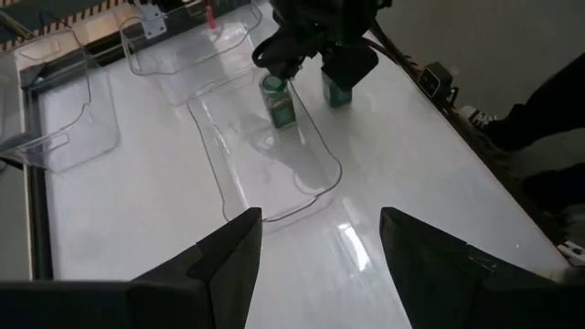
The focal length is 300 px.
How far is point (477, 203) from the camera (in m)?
0.459
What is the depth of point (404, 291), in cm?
8.8
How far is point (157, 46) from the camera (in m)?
0.686
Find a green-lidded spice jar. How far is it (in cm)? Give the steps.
Pixel: (272, 86)
Endpoints: (265, 104), (289, 96)
Size in pixels = √((289 − 265)² + (104 − 96)²) = 25 px
Real size ≈ 4.1 cm
Distance from the camera = focal length × real size / size in pixels = 300 × 4.1 / 25 = 49.2 cm
